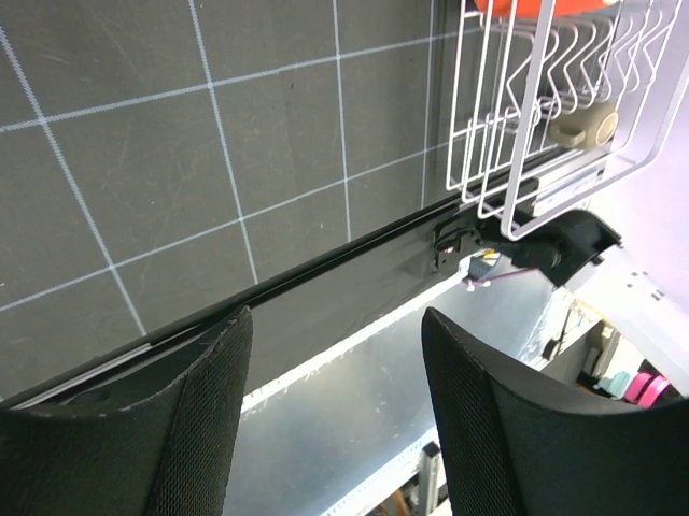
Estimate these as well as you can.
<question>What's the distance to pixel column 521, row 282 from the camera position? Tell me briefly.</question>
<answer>About 28.7 inches from the camera.</answer>
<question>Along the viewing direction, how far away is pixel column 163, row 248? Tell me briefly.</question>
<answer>Estimated at 12.9 inches.</answer>
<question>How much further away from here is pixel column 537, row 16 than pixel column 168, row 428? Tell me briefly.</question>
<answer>10.4 inches behind.</answer>
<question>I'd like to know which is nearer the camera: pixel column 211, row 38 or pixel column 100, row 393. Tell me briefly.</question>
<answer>That would be pixel column 100, row 393.</answer>
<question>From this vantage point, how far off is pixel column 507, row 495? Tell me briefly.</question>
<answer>The depth is 2.9 inches.</answer>
